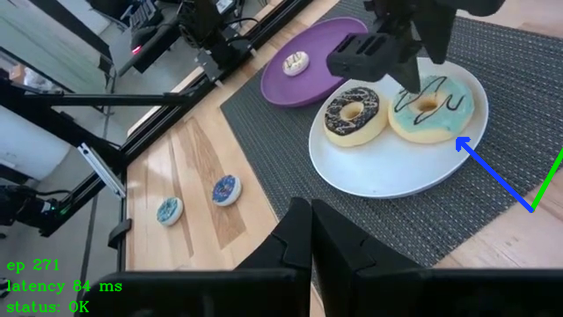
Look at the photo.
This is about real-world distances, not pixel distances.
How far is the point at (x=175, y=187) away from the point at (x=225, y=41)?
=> My estimate is 33.9 centimeters.
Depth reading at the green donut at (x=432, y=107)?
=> Roughly 29.5 centimeters.
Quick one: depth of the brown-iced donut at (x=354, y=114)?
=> I'd say 34.7 centimeters.
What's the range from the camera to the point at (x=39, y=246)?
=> Close to 273.0 centimeters.
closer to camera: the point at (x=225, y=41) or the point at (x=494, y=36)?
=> The closer one is the point at (x=494, y=36).
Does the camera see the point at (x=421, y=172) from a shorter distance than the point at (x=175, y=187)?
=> yes
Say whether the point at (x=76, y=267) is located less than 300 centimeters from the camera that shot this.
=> yes
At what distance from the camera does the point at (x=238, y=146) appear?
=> Around 49.2 centimeters.
